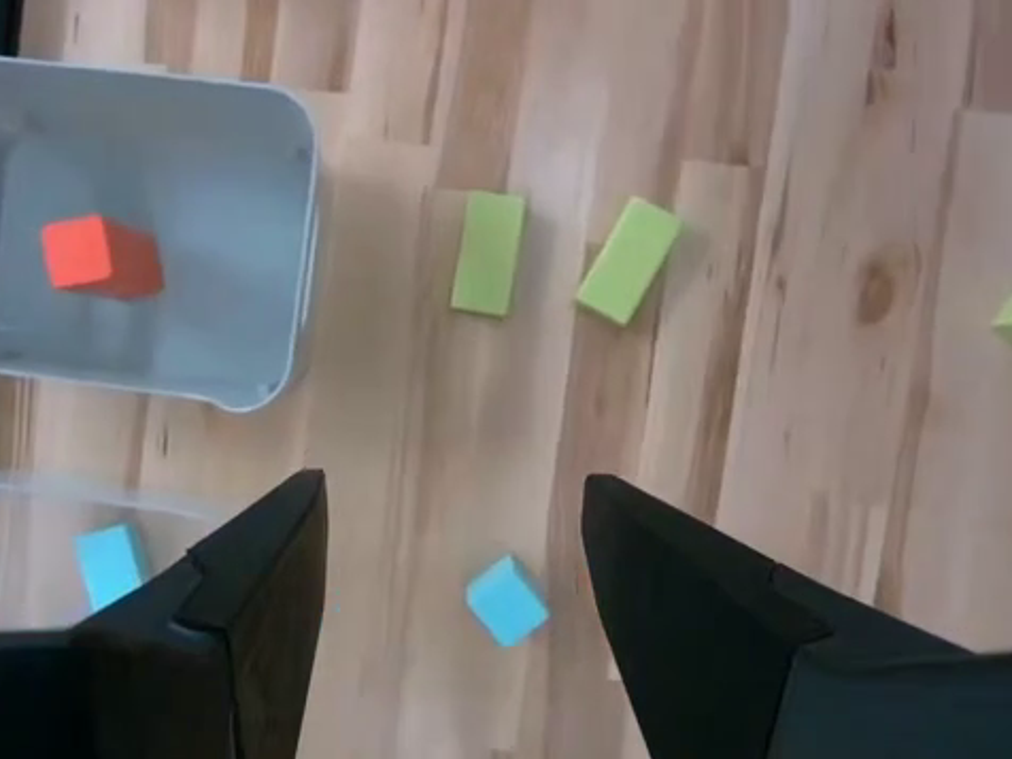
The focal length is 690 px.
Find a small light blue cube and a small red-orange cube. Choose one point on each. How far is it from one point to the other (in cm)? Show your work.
Small light blue cube: pixel (504, 602), depth: about 33.6 cm
Small red-orange cube: pixel (103, 264), depth: about 30.7 cm
Gap in the image plane: about 24.4 cm
Depth gap = 33.6 - 30.7 = 2.9 cm
Distance = sqrt(gap in the image plane^2 + depth gap^2) = sqrt(24.4^2 + 2.9^2) = 24.6 cm
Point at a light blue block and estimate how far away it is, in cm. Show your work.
Position in the image: (113, 566)
Opposite edges: (81, 575), (144, 556)
Size in pixels = sqrt((144 - 81)^2 + (575 - 556)^2) = 66 px
Physical size: about 3.3 cm
Distance from the camera = focal length * physical size / size in pixels = 690 * 3.3 / 66 = 34.5 cm
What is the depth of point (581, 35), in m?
0.35
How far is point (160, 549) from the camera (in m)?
0.37
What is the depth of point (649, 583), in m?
0.08
